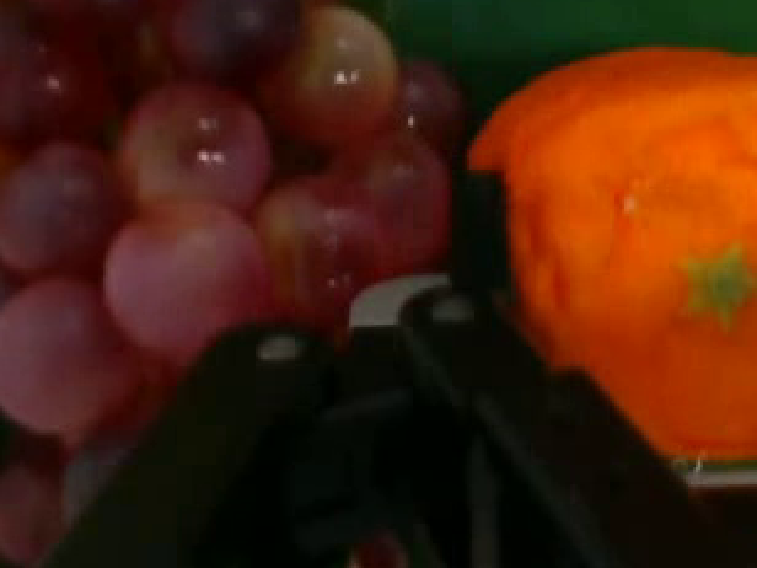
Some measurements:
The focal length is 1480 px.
Q: If you number the objects in this photo along a horizontal line so that the orange fruit at pixel <699, 244> gets a smaller number than the grapes at pixel <133, 121>, do you start counting from the right or left?
A: right
Q: Taking x as the pixel column, increasing rightward, which object would argmax over x return: the orange fruit at pixel <699, 244> or the grapes at pixel <133, 121>?
A: the orange fruit
